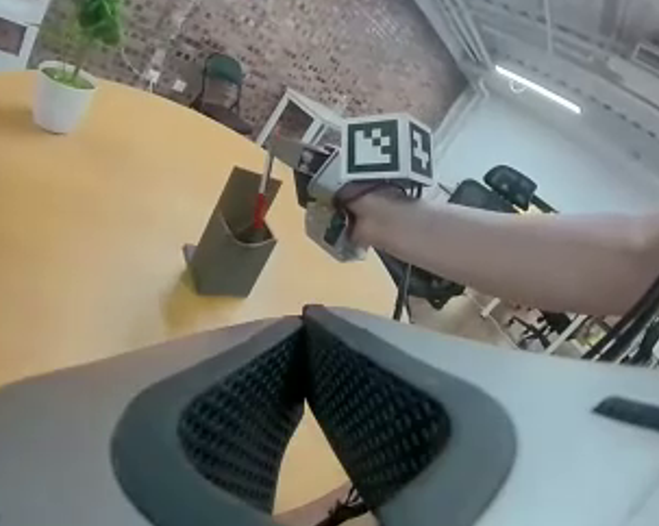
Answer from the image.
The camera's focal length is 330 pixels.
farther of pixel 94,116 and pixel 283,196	pixel 283,196
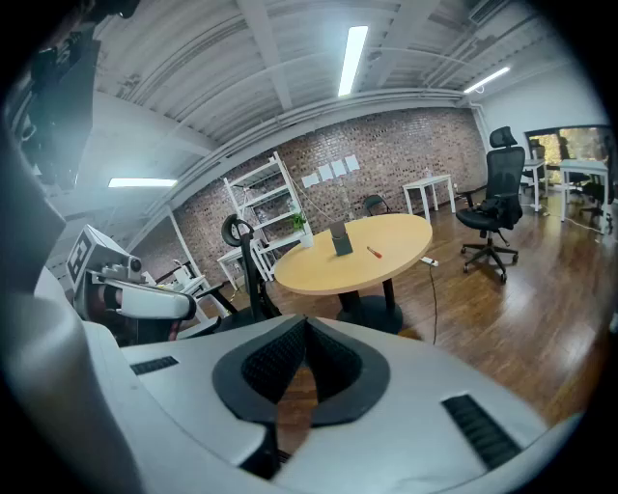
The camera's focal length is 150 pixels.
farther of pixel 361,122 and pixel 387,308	pixel 361,122
